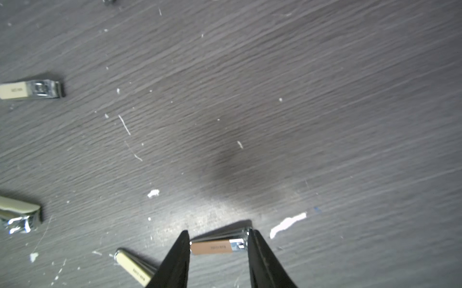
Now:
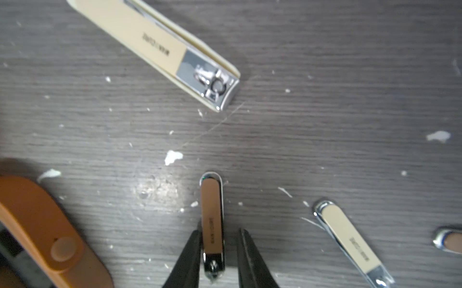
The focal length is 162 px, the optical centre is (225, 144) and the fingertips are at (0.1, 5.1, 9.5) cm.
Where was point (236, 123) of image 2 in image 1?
[54, 227]
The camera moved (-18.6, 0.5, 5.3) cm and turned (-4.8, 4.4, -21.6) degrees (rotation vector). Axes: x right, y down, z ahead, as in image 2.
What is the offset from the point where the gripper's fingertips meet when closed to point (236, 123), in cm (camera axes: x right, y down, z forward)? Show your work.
Same point in image 1: (54, 227)
Lens distortion: small
Without the rotation = (54, 227) rotated by (4.8, -4.4, 21.6) degrees = (12, 143)
Parallax in x = 12 − 236 = -224 px
Pixels from centre = 12 − 225 = -213 px
Depth = (focal length × move right − pixels from centre × move ahead) / parallax = (162 × (-18.6) − (-213) × 5.3) / (-224) = (-3013.2 − (-1128.9)) / (-224) = -1884.3 / (-224) = 8.4 cm
Right of the camera = (x − centre x) × depth / focal length = (236 − 225) × 8.4 / 162 = 0.6 cm
Down from the camera = (y − centre y) × depth / focal length = (123 − 144) × 8.4 / 162 = -1.1 cm
From the fingertips = (right, down, depth) − fingertips = (0.6, -1.1, 8.4) − (0.1, 5.1, 9.5) = (0.5, -6.2, -1.1) cm
Between the fingers? no
